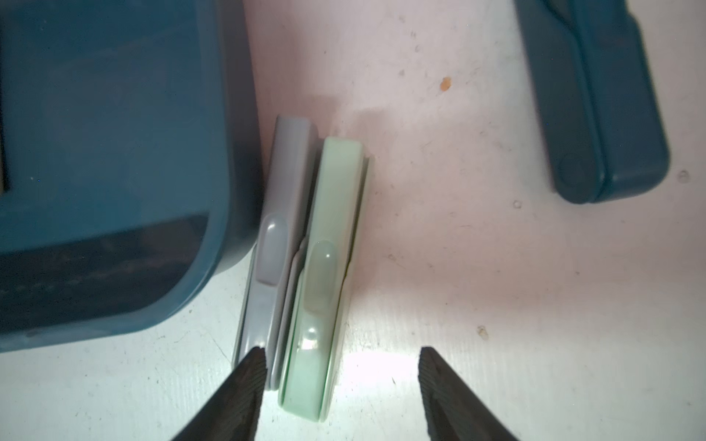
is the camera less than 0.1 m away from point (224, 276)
no
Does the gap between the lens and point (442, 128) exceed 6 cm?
yes
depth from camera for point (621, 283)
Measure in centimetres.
13.0 cm
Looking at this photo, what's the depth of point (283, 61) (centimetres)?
16.3 cm
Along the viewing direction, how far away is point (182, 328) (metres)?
0.173 m
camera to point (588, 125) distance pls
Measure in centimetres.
10.9 cm
